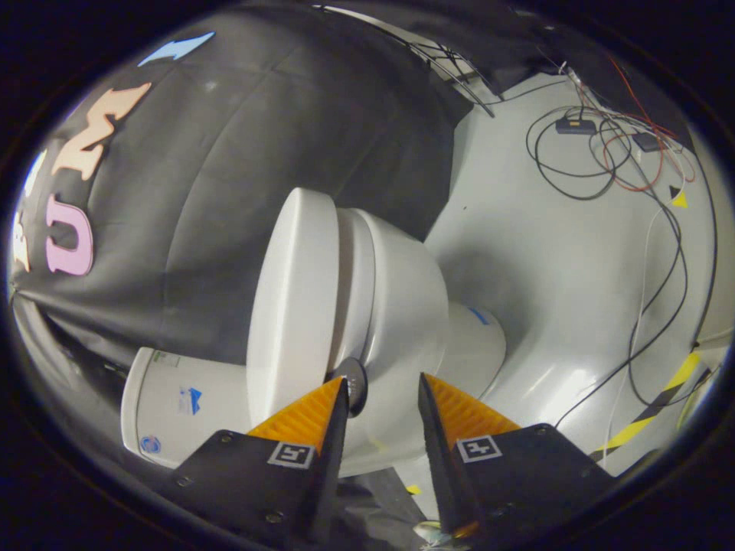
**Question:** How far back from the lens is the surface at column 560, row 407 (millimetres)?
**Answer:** Roughly 279 mm.

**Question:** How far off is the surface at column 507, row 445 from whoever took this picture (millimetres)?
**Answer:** Roughly 58 mm.

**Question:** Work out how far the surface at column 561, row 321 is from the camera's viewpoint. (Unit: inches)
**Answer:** Roughly 13.9 in.

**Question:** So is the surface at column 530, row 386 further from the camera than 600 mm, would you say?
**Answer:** Nope.

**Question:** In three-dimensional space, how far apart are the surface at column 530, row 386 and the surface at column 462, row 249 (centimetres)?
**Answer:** Roughly 43.3 cm.

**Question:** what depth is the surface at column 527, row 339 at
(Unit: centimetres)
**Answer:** Roughly 40.7 cm.

